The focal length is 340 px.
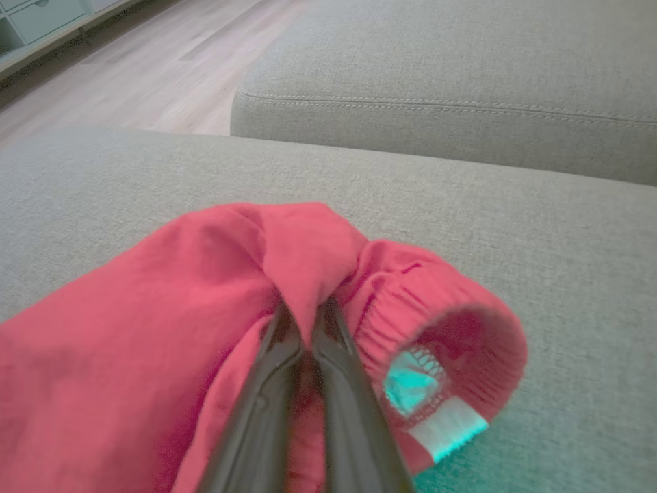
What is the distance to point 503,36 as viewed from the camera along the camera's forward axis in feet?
1.277

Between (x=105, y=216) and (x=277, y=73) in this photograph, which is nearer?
(x=105, y=216)

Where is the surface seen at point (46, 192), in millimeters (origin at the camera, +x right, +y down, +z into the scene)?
(-249, -48, 280)

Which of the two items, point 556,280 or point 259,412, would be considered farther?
point 556,280

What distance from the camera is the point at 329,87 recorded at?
415mm

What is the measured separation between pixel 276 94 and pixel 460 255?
0.354 metres

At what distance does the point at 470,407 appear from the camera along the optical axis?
0.373ft

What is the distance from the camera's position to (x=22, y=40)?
1.586 metres

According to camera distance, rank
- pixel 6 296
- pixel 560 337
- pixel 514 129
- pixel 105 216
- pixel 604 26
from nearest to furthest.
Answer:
pixel 560 337 → pixel 6 296 → pixel 105 216 → pixel 514 129 → pixel 604 26

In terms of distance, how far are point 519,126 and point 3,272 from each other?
45.4 centimetres

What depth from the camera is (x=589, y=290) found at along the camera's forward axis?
6.04 inches

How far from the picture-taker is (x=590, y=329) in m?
0.140

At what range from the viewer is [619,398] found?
0.120 m

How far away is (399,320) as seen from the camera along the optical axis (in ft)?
0.280

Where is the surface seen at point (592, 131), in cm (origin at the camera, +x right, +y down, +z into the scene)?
(24.6, -10.7, 33.3)

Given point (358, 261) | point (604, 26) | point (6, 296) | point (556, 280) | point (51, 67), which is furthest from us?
point (51, 67)

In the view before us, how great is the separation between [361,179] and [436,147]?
0.603 ft

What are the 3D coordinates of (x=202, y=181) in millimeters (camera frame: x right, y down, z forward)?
(-96, -50, 257)

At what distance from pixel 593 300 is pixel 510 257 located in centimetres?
3.8

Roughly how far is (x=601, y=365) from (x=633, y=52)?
1.287ft

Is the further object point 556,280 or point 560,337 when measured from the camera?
point 556,280

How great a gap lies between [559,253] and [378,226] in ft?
0.293

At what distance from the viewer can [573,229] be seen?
0.184 m
